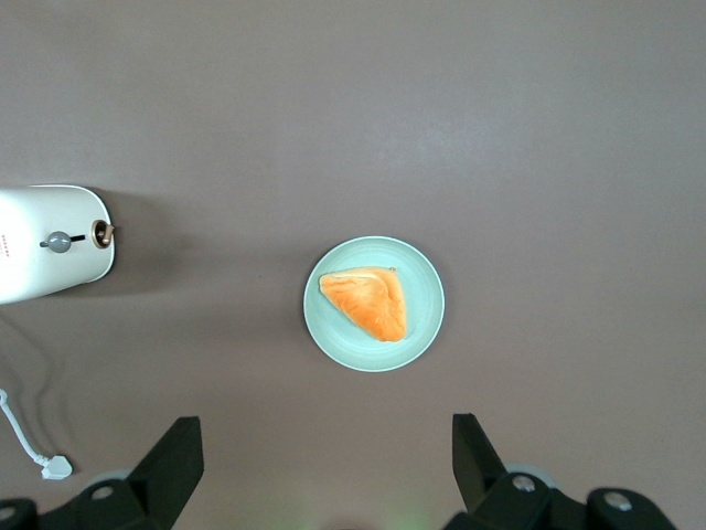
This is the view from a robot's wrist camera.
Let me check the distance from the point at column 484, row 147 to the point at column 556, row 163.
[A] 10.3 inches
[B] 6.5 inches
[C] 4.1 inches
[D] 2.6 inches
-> C
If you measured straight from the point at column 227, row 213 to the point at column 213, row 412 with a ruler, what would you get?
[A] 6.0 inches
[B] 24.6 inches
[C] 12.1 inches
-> C
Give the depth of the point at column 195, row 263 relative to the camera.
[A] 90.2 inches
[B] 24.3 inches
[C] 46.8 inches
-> B
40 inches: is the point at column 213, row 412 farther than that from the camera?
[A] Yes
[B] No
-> B
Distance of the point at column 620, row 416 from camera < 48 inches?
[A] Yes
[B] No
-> A
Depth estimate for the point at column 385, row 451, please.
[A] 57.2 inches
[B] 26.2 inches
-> B
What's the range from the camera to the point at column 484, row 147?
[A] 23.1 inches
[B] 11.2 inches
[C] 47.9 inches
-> A
